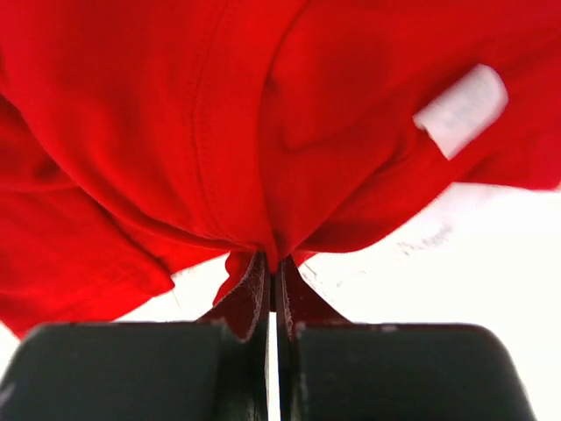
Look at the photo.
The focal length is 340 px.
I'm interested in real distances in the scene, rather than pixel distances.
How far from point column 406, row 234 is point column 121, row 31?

147 millimeters

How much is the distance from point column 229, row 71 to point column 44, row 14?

67 millimeters

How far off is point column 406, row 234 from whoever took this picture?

165 millimeters

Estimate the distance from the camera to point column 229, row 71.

123 millimeters

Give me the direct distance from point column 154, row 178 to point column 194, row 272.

72 millimeters

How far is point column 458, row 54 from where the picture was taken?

120 millimeters

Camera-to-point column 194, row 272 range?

194 millimeters

